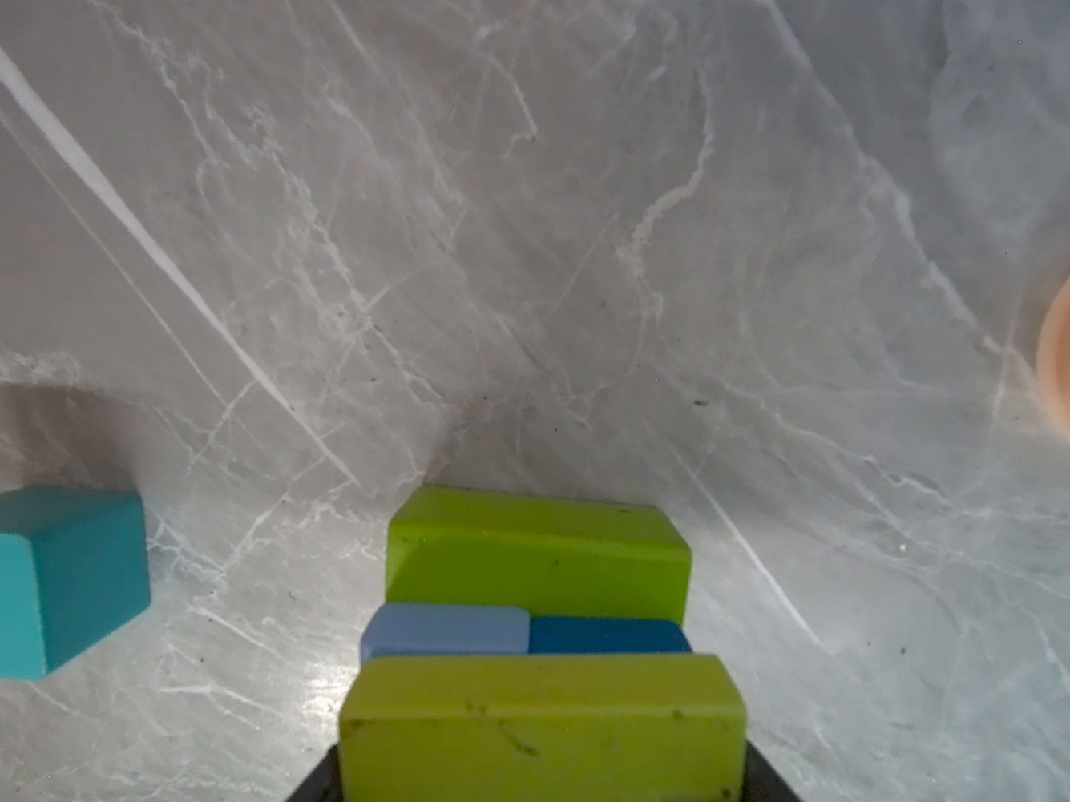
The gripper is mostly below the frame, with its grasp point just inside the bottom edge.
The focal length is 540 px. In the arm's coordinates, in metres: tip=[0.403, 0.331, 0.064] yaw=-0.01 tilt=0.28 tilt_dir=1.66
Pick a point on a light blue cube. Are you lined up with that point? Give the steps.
Light blue cube: at (408, 629)
Where the gripper would land: (537, 768)
Error right in the picture ≈ -0.023 m
Error up in the picture ≈ 0.021 m
Picture right, in the arm's axes = (cos(yaw), sin(yaw)) = (cos(-0.01), sin(-0.01)) = (1.000, -0.010)
Picture up, in the arm's axes = (-sin(yaw), cos(yaw)) = (0.010, 1.000)
Move = error right × picture right + error up × picture up = -0.023 × (1.000, -0.010) + 0.021 × (0.010, 1.000) = (-0.023, 0.021) m
Goal = tip + move = (0.403, 0.331) + (-0.023, 0.021) = (0.380, 0.352) m
Distance to move = √((-0.023)² + 0.021²) = 0.031 m
Lined up (within 0.02 m)? 0.031 ≥ 0.02, so no
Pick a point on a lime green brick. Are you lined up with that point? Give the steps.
Lime green brick: at (584, 559)
Where the gripper would land: (537, 768)
Error right in the picture ≈ 0.009 m
Error up in the picture ≈ 0.030 m
Picture right, in the arm's axes = (cos(yaw), sin(yaw)) = (cos(-0.01), sin(-0.01)) = (1.000, -0.010)
Picture up, in the arm's axes = (-sin(yaw), cos(yaw)) = (0.010, 1.000)
Move = error right × picture right + error up × picture up = 0.009 × (1.000, -0.010) + 0.030 × (0.010, 1.000) = (0.009, 0.030) m
Goal = tip + move = (0.403, 0.331) + (0.009, 0.030) = (0.412, 0.361) m
Distance to move = √(0.009² + 0.030²) = 0.031 m
Lined up (within 0.02 m)? 0.031 ≥ 0.02, so no
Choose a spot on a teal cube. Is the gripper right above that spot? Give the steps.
Teal cube: at (18, 576)
Where the gripper would land: (537, 768)
Error right in the picture ≈ -0.102 m
Error up in the picture ≈ 0.027 m
Picture right, in the arm's axes = (cos(yaw), sin(yaw)) = (cos(-0.01), sin(-0.01)) = (1.000, -0.010)
Picture up, in the arm's axes = (-sin(yaw), cos(yaw)) = (0.010, 1.000)
Move = error right × picture right + error up × picture up = -0.102 × (1.000, -0.010) + 0.027 × (0.010, 1.000) = (-0.102, 0.028) m
Goal = tip + move = (0.403, 0.331) + (-0.102, 0.028) = (0.301, 0.359) m
Distance to move = √((-0.102)² + 0.028²) = 0.106 m
Lined up (within 0.02 m)? 0.106 ≥ 0.02, so no
